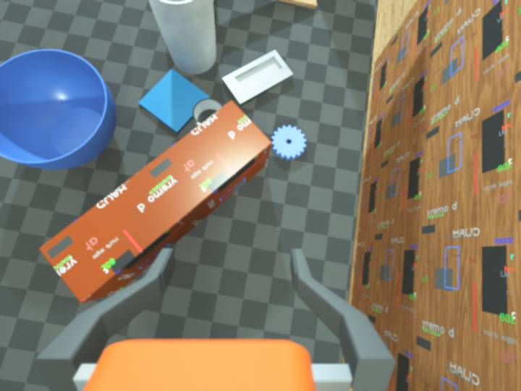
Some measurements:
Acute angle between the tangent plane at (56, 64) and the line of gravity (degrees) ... 9°
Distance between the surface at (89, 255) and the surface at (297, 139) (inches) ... 11.0 inches
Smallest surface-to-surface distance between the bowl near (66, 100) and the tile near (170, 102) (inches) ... 1.4 inches
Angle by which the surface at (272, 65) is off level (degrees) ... 1°
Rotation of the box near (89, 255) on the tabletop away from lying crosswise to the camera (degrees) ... 42°
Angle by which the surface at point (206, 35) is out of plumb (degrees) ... 2°
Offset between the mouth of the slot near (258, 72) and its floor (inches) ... 0.2 inches
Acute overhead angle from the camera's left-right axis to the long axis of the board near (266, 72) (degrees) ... 34°
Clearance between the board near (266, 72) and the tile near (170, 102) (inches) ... 1.1 inches
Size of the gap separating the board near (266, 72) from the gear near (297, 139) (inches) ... 2.3 inches
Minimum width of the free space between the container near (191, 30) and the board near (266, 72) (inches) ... 1.1 inches
